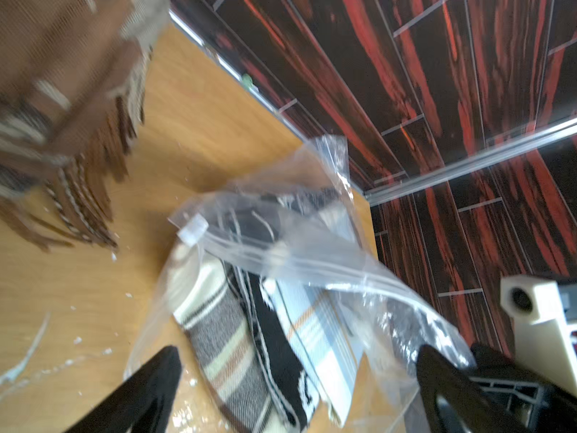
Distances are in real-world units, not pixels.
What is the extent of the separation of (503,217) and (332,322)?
624 millimetres

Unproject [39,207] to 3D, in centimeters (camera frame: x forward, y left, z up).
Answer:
(20.8, 21.4, 0.7)

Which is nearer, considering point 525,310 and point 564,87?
point 525,310

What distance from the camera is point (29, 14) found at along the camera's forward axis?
0.152 metres

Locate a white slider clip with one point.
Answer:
[194, 230]

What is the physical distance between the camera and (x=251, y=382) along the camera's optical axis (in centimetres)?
28.2

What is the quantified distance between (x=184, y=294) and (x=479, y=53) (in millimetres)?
627

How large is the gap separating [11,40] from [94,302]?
187mm

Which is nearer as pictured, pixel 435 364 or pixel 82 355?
pixel 435 364

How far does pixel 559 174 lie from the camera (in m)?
0.616

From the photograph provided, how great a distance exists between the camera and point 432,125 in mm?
625

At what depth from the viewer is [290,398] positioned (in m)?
0.278

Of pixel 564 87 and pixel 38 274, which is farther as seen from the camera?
pixel 564 87

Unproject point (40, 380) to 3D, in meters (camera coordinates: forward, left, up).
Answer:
(0.183, 0.188, -0.116)

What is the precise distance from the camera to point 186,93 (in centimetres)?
37.4

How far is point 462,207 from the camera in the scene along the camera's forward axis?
0.737 meters

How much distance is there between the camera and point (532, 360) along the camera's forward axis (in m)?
0.201

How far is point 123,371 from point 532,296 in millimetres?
351
